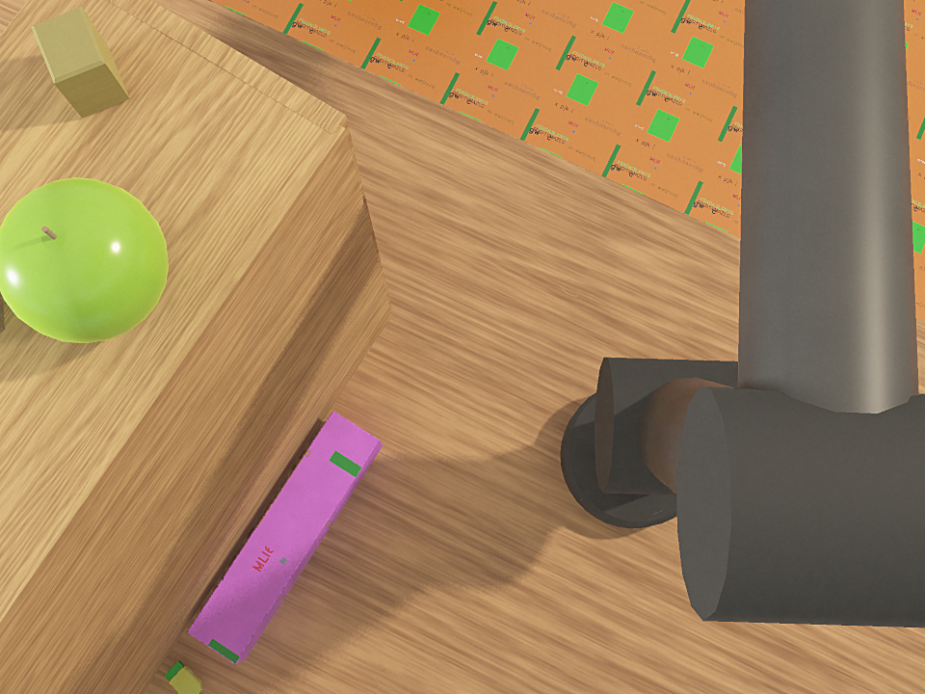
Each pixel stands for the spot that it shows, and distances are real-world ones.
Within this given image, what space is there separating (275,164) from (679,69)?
1514 mm

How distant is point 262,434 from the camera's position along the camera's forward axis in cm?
71.0

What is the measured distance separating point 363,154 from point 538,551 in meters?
0.385

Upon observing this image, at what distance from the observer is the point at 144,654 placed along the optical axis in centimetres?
75.4

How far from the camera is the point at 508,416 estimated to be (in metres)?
0.875

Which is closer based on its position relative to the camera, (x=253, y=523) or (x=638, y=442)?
(x=638, y=442)

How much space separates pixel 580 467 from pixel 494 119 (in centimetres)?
114.7

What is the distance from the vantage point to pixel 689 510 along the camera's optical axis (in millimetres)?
422

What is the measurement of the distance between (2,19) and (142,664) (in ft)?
1.984

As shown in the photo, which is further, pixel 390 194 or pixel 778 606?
pixel 390 194

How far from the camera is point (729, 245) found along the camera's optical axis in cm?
90.9

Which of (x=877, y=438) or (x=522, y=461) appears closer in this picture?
(x=877, y=438)

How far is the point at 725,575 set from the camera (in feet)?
1.192

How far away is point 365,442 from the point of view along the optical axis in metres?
0.829

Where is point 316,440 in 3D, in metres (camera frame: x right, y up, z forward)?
(-0.119, -0.076, 0.829)

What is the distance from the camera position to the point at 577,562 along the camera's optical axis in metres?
0.849

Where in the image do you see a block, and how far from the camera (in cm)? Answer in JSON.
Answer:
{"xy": [80, 62], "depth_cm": 47.9}

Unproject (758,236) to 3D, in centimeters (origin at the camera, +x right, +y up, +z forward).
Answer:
(12.3, 4.6, 42.2)
